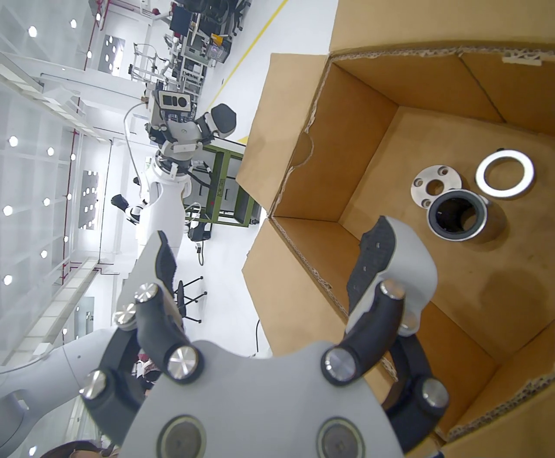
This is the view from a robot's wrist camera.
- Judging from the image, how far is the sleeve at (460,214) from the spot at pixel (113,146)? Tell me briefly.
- Roughly 7.08 m in a straight line.
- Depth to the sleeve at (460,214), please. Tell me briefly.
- 0.21 m, roughly.
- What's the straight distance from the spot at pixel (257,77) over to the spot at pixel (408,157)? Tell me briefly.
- ~2.76 m
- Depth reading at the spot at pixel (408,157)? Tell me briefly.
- It's roughly 0.28 m from the lens.
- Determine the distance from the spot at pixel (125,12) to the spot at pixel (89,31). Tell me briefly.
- approx 1.00 m
